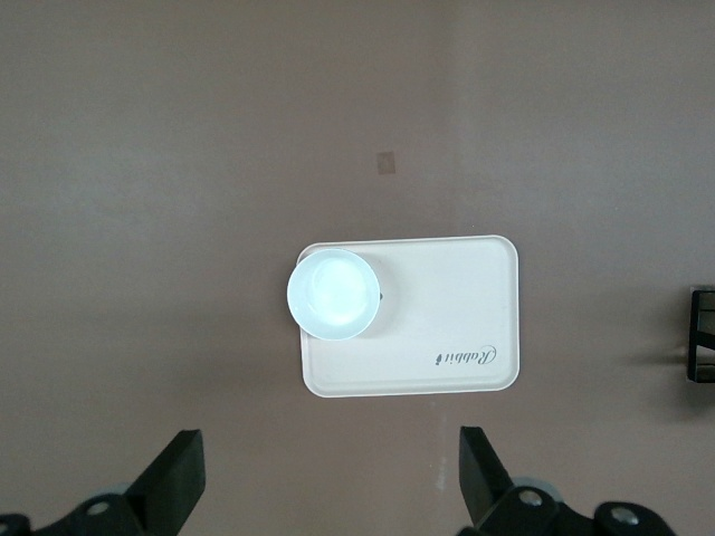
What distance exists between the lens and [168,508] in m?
0.123

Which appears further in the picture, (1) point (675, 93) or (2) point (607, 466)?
(2) point (607, 466)

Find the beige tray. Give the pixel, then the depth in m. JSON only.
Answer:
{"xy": [447, 324], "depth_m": 0.609}

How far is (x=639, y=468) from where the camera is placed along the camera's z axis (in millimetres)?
622

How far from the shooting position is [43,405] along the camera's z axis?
2.059 feet

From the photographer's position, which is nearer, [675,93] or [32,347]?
[675,93]

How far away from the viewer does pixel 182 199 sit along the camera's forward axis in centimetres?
60.2

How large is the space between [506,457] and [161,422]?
0.505m

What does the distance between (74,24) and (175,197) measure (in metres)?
0.269

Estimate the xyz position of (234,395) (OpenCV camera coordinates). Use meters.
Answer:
(-0.183, 0.178, 0.623)

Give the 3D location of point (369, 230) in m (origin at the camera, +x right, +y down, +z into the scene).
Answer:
(0.011, -0.059, 0.602)

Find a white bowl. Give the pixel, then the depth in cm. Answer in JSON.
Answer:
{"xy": [334, 294], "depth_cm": 59.1}

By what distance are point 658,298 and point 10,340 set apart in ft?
3.042

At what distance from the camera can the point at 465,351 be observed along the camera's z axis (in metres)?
0.612

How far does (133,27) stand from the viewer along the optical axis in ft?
1.918

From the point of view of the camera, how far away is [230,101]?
1.937 ft

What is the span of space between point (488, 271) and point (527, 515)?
20.70 inches

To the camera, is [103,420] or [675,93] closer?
[675,93]

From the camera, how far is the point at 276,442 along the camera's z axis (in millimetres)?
628
